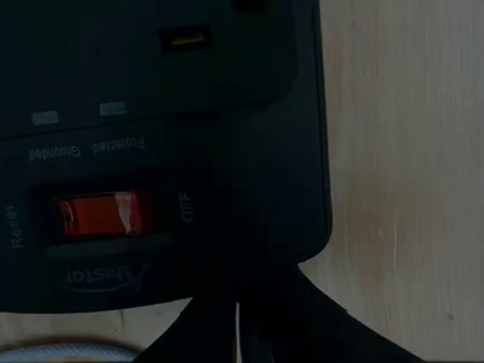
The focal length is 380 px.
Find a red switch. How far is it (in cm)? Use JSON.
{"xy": [114, 214], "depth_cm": 8.0}
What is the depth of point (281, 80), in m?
0.075
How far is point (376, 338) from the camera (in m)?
0.063
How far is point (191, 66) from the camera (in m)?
0.073
